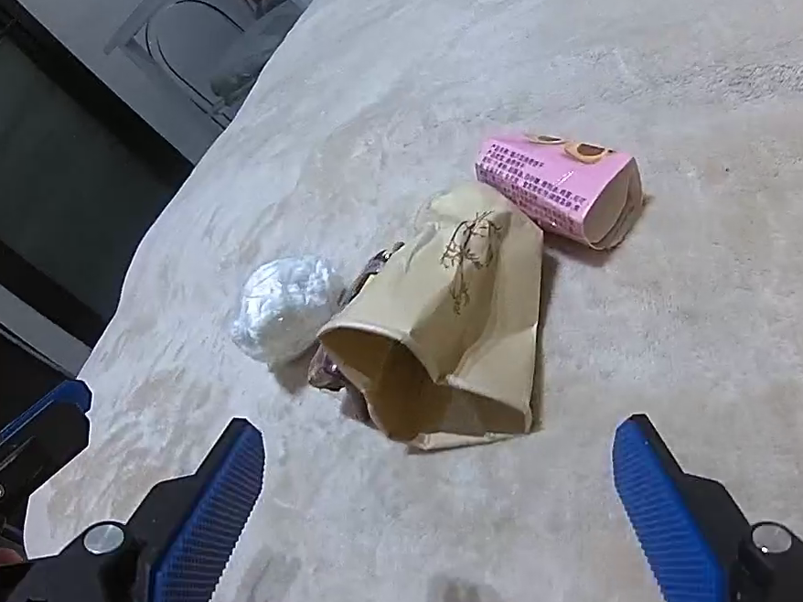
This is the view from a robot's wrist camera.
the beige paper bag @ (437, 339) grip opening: 0.063 m.
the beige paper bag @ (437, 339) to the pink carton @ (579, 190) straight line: 0.074 m.
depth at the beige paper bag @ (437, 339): 0.169 m.
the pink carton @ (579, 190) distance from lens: 0.192 m.
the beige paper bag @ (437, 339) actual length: 0.090 m.
